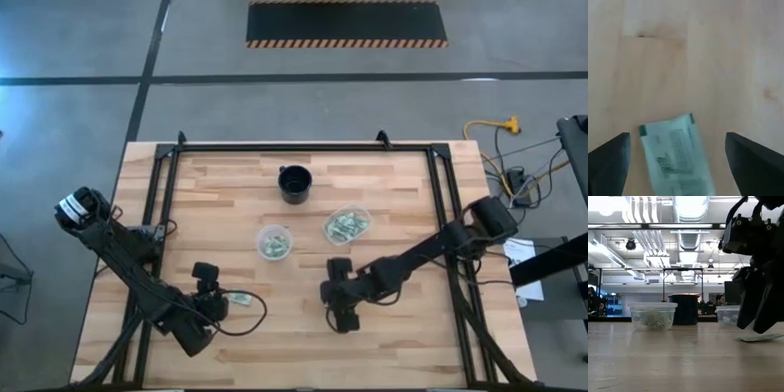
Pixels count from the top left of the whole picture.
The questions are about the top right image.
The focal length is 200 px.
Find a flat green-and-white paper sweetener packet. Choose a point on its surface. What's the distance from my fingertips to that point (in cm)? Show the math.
Where the fingertips would meet: at (683, 143), depth ≈ 10.9 cm
Flat green-and-white paper sweetener packet: at (677, 165), depth ≈ 11.8 cm
Ahead = object depth - fingertip depth = 11.8 - 10.9 = 0.9 cm
Right of the fingertips ≈ -0.2 cm
Down from the fingertips ≈ 1.5 cm
Distance = √(ahead² + right² + down²) = √(0.9² + (-0.2)² + 1.5²) = 1.8 cm
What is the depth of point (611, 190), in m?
0.078
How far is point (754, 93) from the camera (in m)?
0.126
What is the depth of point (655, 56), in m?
0.129
